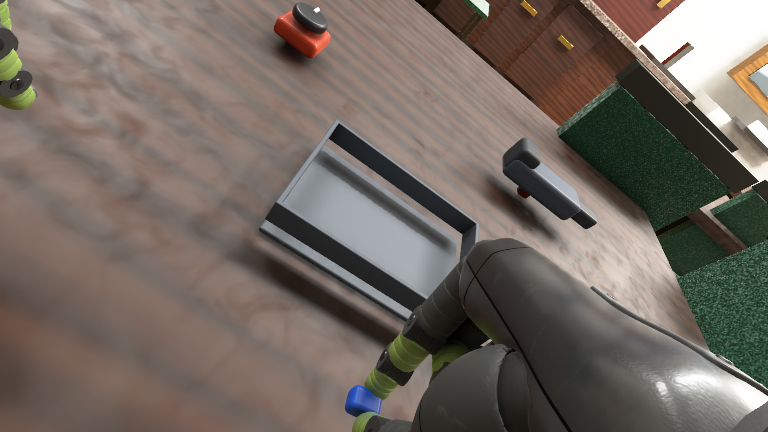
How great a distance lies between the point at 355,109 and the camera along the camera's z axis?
0.452 m

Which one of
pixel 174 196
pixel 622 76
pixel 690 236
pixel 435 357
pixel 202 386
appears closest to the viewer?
pixel 435 357

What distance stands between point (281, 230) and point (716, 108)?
15.848 feet

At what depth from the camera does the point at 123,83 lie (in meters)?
0.285

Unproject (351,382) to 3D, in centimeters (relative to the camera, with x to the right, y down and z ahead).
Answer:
(-2.2, 11.3, 25.4)

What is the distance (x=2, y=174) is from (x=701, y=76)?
5.799 meters

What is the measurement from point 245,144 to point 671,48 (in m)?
5.388

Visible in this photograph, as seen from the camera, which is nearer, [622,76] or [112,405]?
[112,405]

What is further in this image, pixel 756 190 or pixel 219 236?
pixel 756 190

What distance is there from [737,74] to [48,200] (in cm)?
560.7

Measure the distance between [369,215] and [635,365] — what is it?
0.291 m

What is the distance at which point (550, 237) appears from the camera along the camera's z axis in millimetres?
560

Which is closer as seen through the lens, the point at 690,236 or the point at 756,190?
the point at 756,190

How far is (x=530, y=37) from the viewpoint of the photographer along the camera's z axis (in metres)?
3.392

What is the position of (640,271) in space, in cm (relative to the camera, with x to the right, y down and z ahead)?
(48.1, 10.4, 69.9)

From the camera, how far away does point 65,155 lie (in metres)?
0.232

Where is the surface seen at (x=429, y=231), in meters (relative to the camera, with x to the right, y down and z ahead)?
(0.048, 0.016, 0.390)

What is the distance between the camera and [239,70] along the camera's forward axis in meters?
0.370

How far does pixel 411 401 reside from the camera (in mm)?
272

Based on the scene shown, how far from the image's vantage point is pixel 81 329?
189 mm

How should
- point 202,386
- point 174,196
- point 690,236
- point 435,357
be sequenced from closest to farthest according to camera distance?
point 435,357 → point 202,386 → point 174,196 → point 690,236

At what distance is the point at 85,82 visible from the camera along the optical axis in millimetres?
267

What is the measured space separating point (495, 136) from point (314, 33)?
0.369 metres
